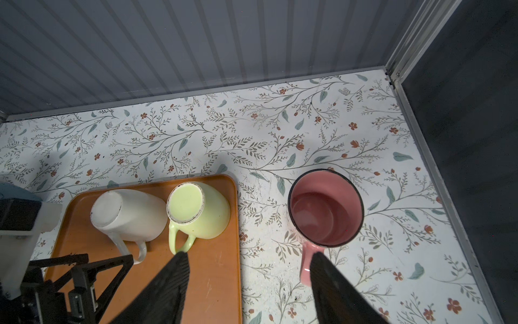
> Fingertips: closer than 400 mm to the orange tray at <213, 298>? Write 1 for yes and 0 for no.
1
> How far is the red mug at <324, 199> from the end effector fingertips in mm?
About 252 mm
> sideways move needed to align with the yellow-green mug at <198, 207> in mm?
Left by 75 mm
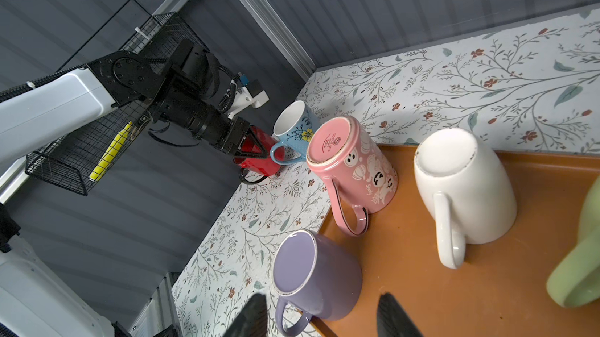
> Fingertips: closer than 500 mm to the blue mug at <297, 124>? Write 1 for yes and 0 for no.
1
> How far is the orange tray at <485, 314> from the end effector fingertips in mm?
About 207 mm
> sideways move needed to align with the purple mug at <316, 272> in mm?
Left by 10 mm
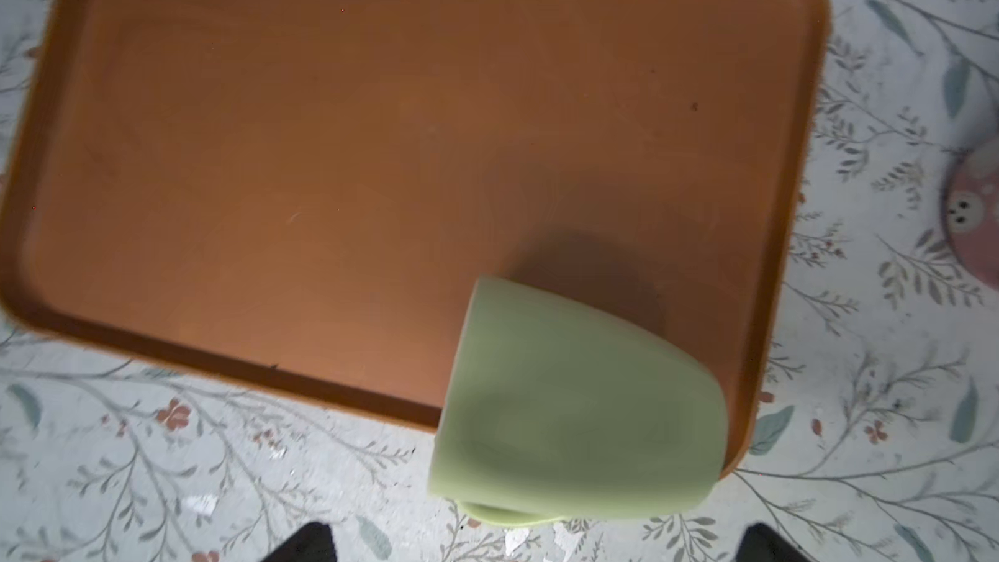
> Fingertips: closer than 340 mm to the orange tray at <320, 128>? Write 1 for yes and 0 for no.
1
